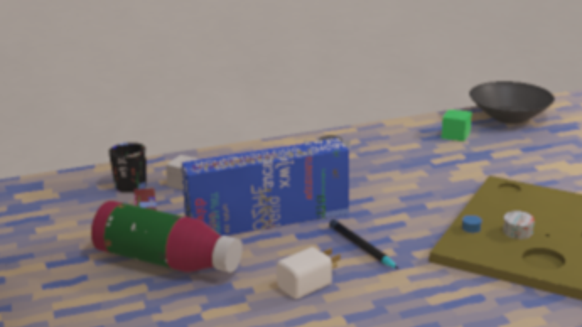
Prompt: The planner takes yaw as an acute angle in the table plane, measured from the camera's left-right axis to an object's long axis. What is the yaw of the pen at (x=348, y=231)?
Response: 57°.

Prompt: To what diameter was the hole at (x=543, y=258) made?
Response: 39mm.

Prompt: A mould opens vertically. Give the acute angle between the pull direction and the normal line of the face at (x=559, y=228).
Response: 0°.

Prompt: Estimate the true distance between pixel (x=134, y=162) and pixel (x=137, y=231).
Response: 156mm.

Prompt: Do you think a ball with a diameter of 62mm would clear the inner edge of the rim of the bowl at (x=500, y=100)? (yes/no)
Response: Yes.

